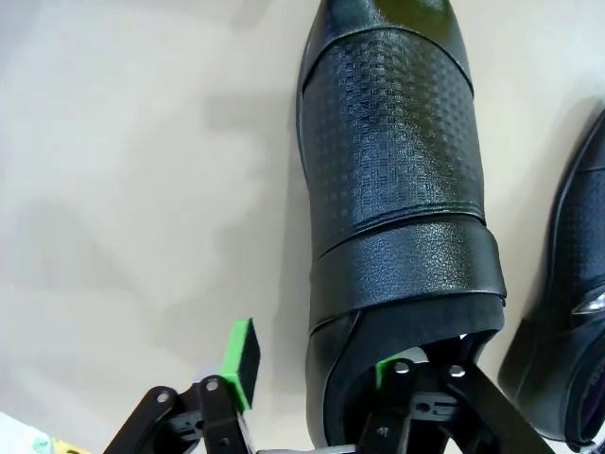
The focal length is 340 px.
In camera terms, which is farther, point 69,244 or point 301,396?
point 301,396

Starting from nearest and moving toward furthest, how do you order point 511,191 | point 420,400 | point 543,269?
point 420,400
point 511,191
point 543,269

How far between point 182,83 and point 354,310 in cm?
13.0

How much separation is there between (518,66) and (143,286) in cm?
25.9

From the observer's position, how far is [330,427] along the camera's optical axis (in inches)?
4.14

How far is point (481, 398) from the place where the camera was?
0.270 ft

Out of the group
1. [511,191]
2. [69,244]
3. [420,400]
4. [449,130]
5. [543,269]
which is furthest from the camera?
[543,269]

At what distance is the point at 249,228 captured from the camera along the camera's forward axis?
174mm

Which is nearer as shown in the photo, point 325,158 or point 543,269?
point 325,158

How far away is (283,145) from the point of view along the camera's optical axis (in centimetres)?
16.5

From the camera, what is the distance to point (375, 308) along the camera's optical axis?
0.099 meters

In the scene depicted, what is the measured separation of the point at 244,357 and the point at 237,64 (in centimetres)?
13.0

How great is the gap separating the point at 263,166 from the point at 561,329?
212 millimetres

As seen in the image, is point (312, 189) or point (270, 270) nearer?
point (312, 189)

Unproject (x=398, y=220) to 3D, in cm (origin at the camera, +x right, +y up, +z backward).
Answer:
(2.9, 0.4, -10.6)

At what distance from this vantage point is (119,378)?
0.619 feet

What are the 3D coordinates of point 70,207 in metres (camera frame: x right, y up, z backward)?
(-0.128, 0.014, -0.155)

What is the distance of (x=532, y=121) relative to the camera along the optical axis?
0.180 m

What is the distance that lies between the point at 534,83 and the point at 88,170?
26.9 cm

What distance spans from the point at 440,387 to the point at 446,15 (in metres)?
0.155

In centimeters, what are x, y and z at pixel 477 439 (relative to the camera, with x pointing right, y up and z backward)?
(4.9, -5.8, -7.6)

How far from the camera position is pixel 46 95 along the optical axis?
5.34 inches

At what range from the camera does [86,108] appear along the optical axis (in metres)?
0.143
